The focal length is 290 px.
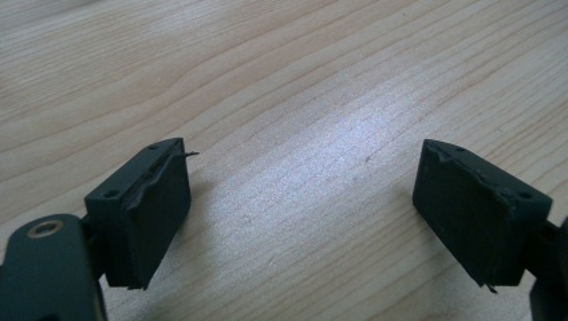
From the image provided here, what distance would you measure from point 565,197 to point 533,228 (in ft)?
0.223

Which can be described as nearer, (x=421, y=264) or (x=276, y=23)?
(x=421, y=264)

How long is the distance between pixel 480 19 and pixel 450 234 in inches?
4.91

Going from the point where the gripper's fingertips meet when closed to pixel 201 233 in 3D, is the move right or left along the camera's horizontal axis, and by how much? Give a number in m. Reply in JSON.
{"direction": "left", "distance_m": 0.038}

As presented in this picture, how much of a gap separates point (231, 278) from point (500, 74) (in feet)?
0.466

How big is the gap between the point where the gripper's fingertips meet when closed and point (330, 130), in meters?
0.017

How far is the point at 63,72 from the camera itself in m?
0.126

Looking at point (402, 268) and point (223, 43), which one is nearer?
point (402, 268)

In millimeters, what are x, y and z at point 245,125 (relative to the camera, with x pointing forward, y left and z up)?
(116, 15, 14)

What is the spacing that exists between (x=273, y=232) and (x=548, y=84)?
13.6 centimetres

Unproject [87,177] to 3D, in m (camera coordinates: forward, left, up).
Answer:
(0.106, 0.072, -0.006)

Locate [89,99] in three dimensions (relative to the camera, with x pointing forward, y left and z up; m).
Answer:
(0.120, 0.081, 0.025)

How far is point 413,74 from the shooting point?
0.422 ft

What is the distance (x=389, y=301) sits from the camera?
0.090 meters

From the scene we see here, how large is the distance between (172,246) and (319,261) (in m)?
0.049

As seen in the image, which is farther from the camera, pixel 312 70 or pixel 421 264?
pixel 312 70

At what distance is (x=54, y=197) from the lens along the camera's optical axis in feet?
0.336

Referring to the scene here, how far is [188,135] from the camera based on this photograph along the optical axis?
0.373 feet

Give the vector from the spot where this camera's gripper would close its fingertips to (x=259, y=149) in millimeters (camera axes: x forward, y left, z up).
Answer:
(0, 19, 6)

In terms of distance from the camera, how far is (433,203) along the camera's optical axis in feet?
0.271

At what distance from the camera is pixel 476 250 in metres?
0.069

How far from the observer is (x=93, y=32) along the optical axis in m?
0.136

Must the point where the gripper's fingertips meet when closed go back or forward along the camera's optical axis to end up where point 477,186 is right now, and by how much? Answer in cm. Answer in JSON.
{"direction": "back", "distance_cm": 4.5}

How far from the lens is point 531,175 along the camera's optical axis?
10.9 centimetres

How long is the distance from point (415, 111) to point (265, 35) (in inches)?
2.99
